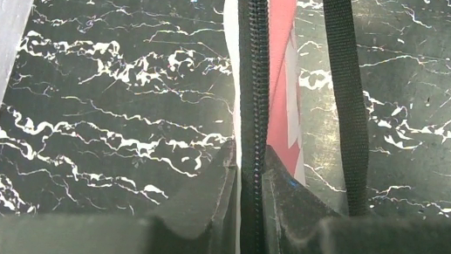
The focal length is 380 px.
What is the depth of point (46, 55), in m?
0.63
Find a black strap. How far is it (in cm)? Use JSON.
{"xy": [345, 67], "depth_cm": 23.8}
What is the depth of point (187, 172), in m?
0.51
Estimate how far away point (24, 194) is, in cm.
59.4
